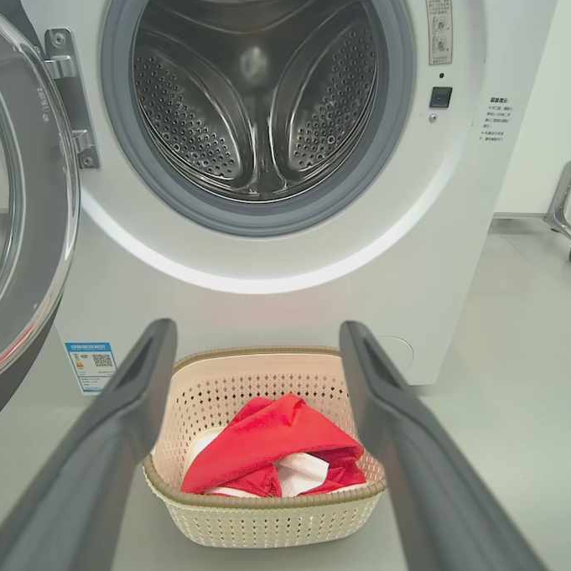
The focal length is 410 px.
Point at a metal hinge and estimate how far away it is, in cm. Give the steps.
Location: (61, 55)
Opposite edges: (54, 28), (82, 168)
Apparent span = √((82 - 54)² + (168 - 28)²) = 143 px
Actual span ≈ 13.9 cm
Distance = focal length × actual span / apparent span = 410 × 13.9 / 143 = 39.9 cm
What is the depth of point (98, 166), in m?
0.458
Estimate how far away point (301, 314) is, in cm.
55.9
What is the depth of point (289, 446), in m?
0.491
